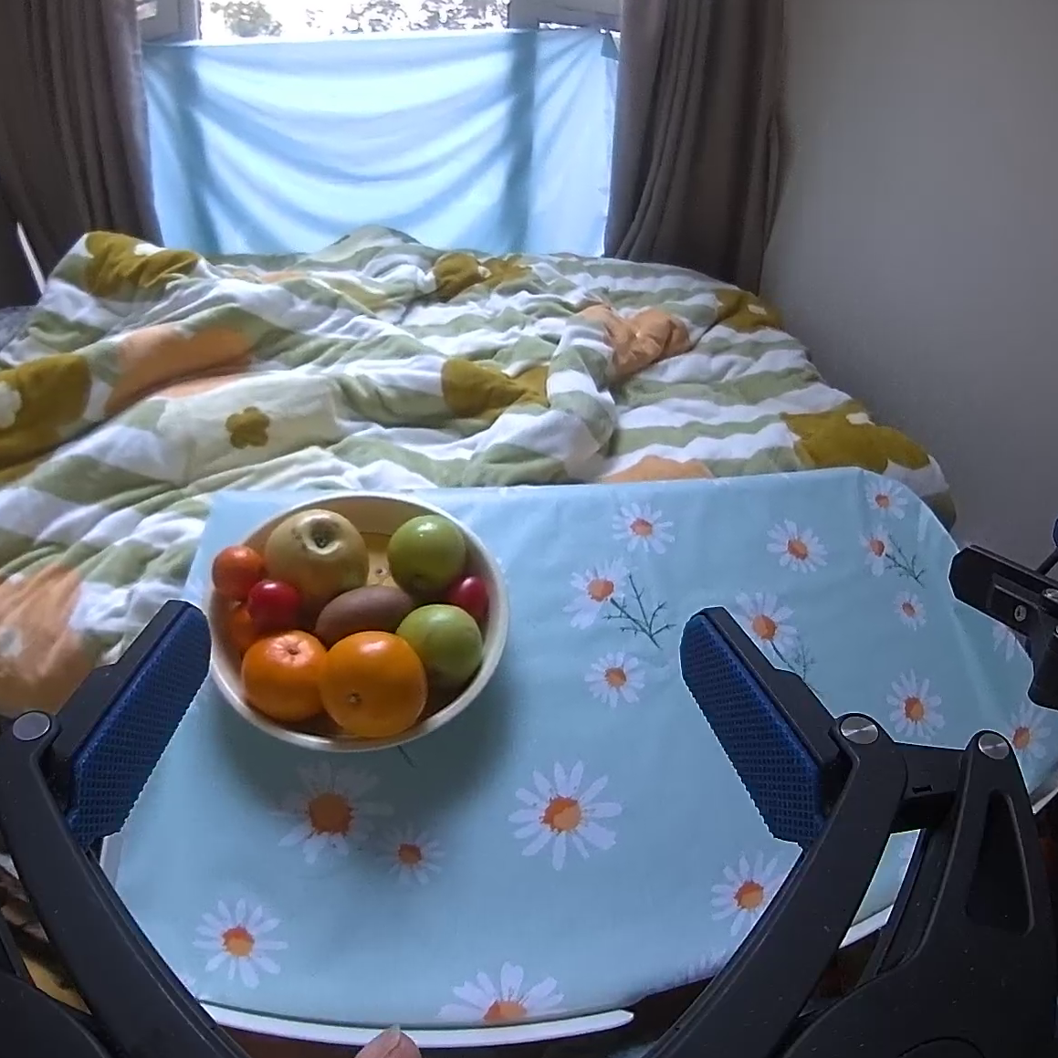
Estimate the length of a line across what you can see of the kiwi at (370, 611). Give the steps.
Actual span ≈ 6.2 cm
Edges: (315, 624), (413, 601)
Apparent span = sqrt((413 - 315)^2 + (624 - 601)^2) = 101 px
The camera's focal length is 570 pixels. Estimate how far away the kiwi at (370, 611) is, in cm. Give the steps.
Distance from the camera = focal length * actual span / apparent span = 570 * 6.2 / 101 = 35.0 cm
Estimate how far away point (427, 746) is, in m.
0.306
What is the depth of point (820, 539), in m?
0.423
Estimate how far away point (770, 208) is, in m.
1.239
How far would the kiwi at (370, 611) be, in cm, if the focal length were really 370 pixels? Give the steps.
Distance from the camera = focal length * actual span / apparent span = 370 * 6.2 / 101 = 22.7 cm
